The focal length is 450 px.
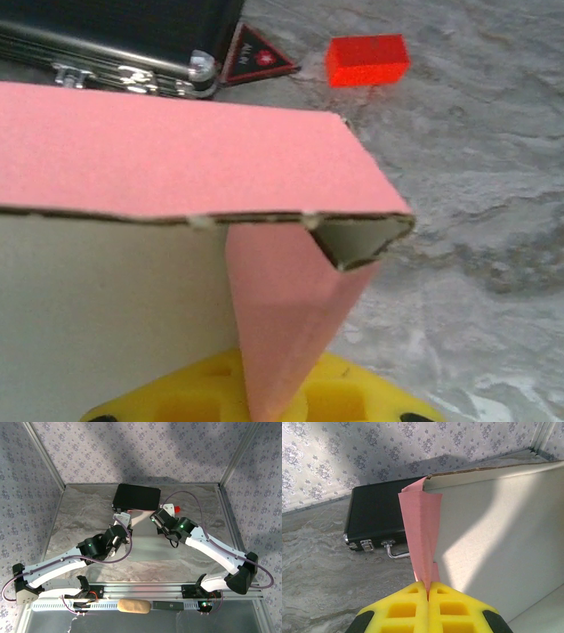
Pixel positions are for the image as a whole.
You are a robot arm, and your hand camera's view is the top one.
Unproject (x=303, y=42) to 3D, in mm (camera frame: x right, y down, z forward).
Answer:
(18, -147, 385)

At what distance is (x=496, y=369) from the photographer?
1.076ft

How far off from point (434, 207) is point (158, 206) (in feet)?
1.107

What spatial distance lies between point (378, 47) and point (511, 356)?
25.3cm

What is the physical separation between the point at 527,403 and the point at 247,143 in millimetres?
348

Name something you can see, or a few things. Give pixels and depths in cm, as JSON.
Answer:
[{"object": "box", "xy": [115, 151], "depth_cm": 5.4}, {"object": "red block", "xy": [367, 59], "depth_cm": 35.5}]

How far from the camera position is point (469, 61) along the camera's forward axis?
40.3cm

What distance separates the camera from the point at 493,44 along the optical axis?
413mm

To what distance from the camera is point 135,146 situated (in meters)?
0.056

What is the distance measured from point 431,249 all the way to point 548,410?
0.134 meters

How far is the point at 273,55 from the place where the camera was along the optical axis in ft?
1.210

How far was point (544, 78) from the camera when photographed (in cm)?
40.9

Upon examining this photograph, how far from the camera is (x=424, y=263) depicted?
34.3cm

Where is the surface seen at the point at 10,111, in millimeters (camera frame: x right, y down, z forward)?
(-37, -14, 58)

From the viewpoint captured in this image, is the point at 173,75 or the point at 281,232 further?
the point at 173,75

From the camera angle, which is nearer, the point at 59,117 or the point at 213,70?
the point at 59,117

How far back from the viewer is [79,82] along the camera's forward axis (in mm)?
313

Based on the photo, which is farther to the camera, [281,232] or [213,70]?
[213,70]
